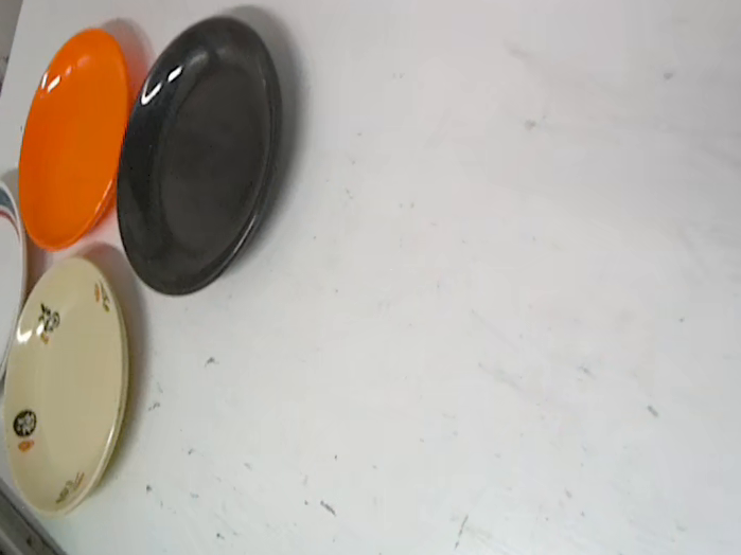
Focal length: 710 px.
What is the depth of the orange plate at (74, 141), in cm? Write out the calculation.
Real span ≈ 15.1 cm
Edges: (50, 251), (99, 29)
Span in pixels = sqrt((99 - 50)^2 + (251 - 29)^2) = 227 px
Distance = focal length * real span / span in pixels = 710 * 15.1 / 227 = 47.2 cm
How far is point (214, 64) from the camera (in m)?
0.415
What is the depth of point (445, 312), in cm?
29.7
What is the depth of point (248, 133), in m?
0.394
